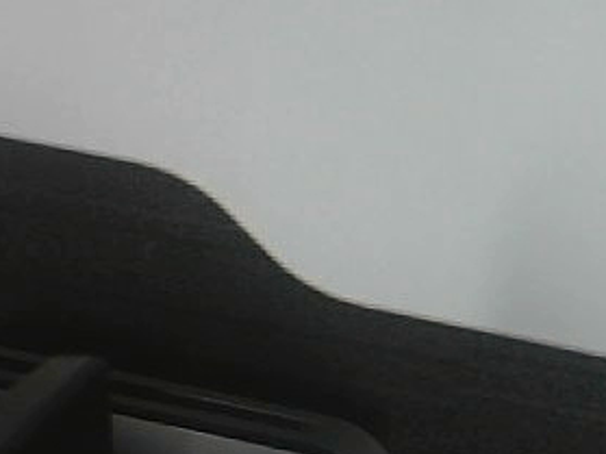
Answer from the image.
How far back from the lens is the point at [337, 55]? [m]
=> 0.282 m
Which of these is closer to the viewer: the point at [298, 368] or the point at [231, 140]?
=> The point at [231, 140]
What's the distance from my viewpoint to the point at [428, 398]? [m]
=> 1.086 m
